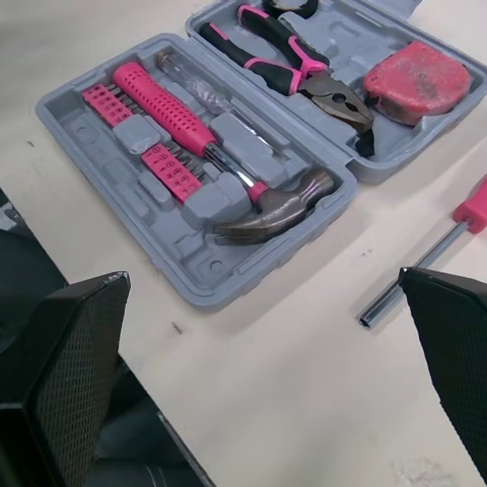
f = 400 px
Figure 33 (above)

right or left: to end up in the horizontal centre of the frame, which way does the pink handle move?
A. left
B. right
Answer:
B. right
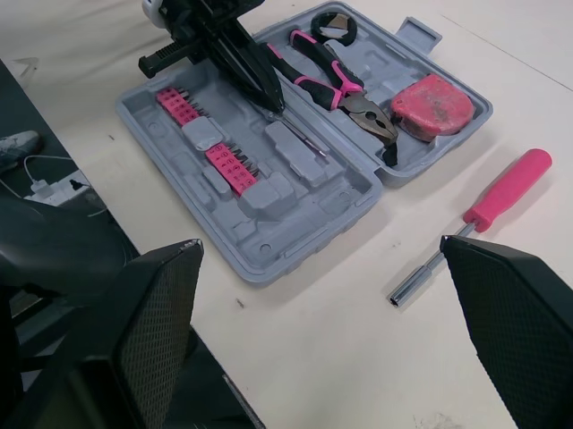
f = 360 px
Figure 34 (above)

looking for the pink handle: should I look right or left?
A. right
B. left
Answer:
A. right
